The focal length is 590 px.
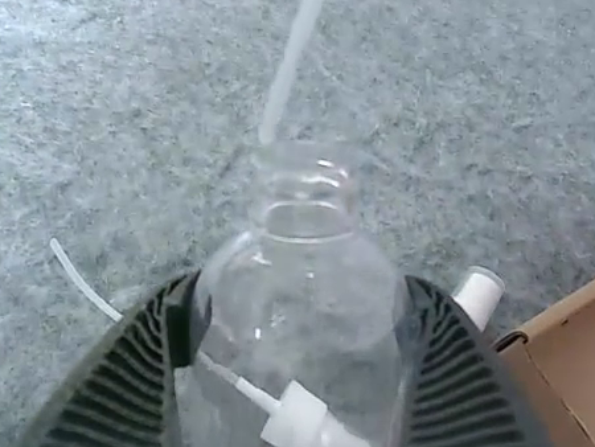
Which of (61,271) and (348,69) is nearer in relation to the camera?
(61,271)

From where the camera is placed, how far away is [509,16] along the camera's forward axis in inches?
15.10

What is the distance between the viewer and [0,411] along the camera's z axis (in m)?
0.231

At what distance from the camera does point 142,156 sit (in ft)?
0.959

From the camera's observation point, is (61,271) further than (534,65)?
No

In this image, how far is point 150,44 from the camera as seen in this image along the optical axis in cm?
33.0

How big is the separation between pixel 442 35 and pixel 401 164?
0.362 feet

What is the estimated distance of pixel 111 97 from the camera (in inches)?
12.15

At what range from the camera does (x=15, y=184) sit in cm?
27.8

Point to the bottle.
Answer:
[291, 327]

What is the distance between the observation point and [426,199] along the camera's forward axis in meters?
0.299

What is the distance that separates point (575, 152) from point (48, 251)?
0.910ft

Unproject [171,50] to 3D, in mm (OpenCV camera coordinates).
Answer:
(-70, -96, 330)

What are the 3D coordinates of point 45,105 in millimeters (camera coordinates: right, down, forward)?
(-125, -59, 302)

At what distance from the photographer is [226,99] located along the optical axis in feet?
1.039

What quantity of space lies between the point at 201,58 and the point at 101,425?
271 mm

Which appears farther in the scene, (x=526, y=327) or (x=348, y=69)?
(x=348, y=69)

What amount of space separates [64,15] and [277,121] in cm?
13.5
